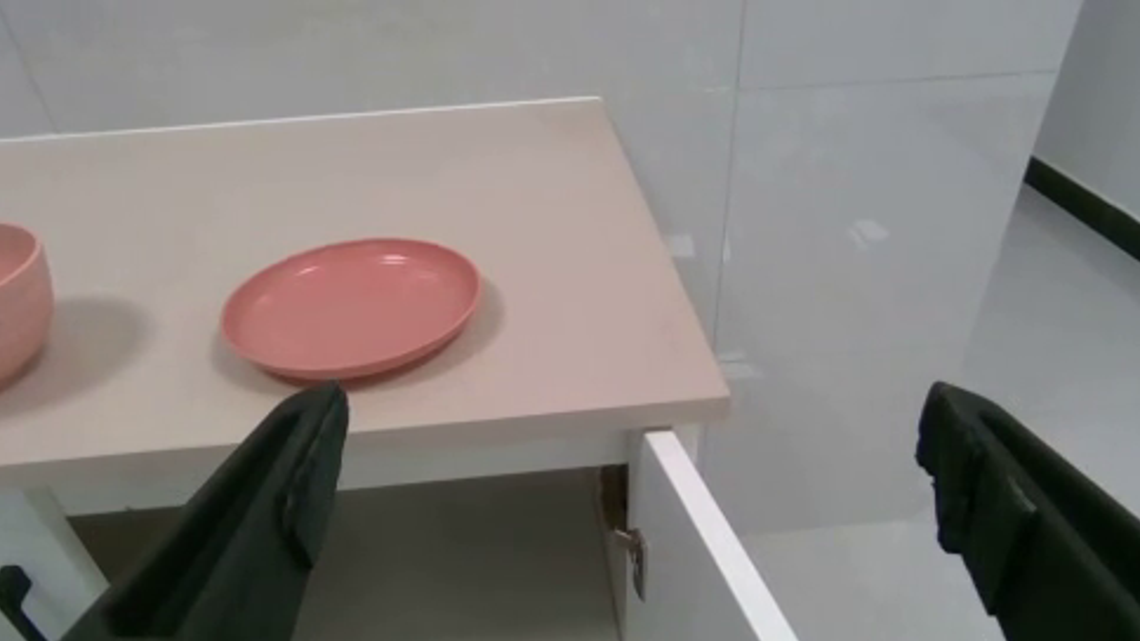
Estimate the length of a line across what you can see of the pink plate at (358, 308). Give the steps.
Physical span ≈ 16.6 cm
Edges: (221, 323), (479, 295)
Span in pixels = √((479 - 221)² + (323 - 295)²) = 260 px
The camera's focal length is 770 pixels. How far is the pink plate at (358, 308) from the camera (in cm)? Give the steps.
Distance = focal length × physical span / span in pixels = 770 × 16.6 / 260 = 49.2 cm
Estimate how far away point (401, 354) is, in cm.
45.9
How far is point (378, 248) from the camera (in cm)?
56.7
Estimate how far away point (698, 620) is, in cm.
42.4
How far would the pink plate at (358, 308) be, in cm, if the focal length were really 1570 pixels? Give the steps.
Distance = focal length × physical span / span in pixels = 1570 × 16.6 / 260 = 100.2 cm
